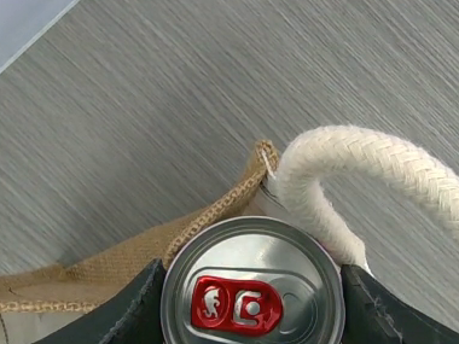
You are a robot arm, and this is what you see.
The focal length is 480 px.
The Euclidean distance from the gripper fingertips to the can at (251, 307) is 2.1 cm.
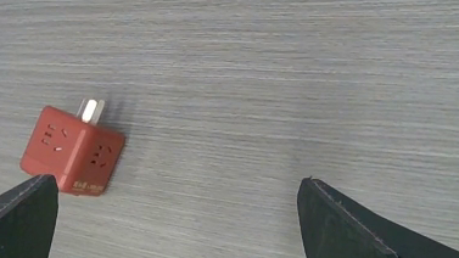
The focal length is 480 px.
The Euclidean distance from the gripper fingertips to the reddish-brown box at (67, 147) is 23.8 cm.
